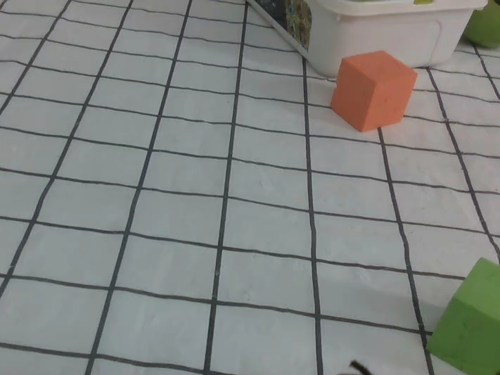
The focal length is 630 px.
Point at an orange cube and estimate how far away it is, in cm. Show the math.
Pixel: (373, 88)
Edges: (357, 129), (385, 52)
Size in pixels = sqrt((385 - 357)^2 + (129 - 52)^2) = 82 px
True size: about 5.3 cm
Depth = focal length * true size / size in pixels = 630 * 5.3 / 82 = 40.7 cm
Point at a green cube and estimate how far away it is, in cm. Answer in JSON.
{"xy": [494, 320], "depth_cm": 25.2}
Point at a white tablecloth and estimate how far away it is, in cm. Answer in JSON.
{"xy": [46, 246], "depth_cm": 30.5}
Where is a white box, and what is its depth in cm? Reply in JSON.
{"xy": [384, 32], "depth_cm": 43.9}
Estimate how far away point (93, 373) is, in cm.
25.3
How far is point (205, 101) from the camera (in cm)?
42.1
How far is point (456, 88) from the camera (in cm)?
46.7
